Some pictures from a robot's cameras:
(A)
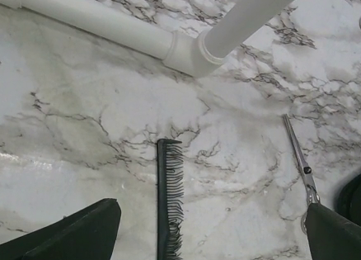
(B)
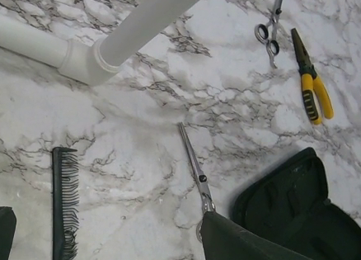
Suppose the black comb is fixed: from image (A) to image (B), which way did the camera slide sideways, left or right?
Right
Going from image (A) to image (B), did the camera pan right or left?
Right
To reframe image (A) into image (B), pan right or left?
Right
